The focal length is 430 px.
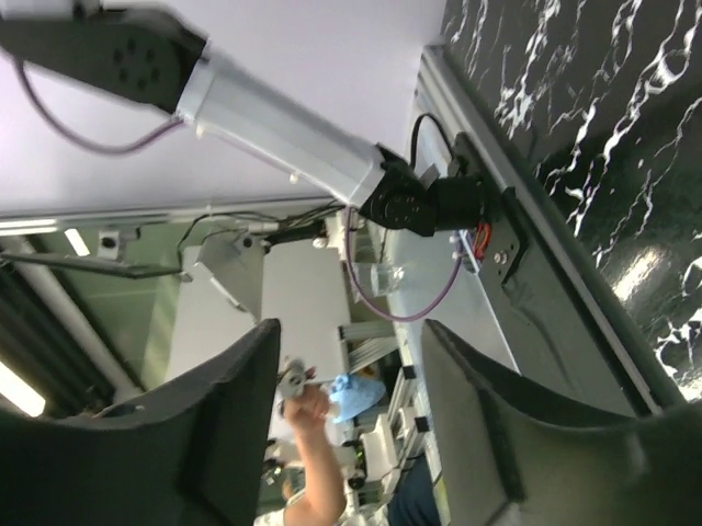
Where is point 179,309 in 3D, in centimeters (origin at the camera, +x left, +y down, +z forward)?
(105.2, 25.0, 255.7)

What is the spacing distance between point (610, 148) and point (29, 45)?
42.6cm

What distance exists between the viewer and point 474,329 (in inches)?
22.18

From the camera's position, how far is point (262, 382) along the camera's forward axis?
0.379 ft

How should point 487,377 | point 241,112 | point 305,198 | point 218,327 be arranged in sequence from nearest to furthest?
point 487,377
point 241,112
point 305,198
point 218,327

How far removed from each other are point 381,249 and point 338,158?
686 millimetres

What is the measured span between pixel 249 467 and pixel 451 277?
50.6 centimetres

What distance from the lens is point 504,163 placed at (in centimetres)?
45.8

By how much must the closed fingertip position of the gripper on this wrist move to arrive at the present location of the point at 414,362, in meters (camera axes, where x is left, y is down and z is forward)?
(-0.122, 0.175, 0.732)

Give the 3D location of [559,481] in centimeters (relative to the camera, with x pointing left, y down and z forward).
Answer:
(-2.7, 2.8, 5.6)

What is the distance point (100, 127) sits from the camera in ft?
2.25

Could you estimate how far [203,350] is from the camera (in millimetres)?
2413

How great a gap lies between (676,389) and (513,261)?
0.19 metres

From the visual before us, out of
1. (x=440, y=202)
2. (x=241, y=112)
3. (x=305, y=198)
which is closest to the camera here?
(x=241, y=112)

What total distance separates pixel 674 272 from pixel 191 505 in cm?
29.9

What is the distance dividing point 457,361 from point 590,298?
0.30m

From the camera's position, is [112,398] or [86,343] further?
[112,398]

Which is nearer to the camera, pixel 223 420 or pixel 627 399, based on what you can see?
pixel 223 420

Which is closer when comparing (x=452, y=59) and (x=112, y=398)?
(x=452, y=59)

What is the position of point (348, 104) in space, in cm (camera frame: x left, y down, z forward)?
(1.2, -27.6, 72.4)

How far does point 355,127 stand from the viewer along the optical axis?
0.76m

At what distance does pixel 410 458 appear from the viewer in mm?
937

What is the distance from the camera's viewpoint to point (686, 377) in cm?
26.1

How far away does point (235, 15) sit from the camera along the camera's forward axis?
1.931 feet

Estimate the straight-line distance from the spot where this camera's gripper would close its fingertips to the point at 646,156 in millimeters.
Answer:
248

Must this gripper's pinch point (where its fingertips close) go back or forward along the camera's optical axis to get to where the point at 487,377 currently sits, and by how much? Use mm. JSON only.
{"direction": "back", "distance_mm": 60}

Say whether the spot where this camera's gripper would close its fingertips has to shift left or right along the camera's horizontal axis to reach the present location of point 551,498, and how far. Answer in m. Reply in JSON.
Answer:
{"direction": "right", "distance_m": 0.028}
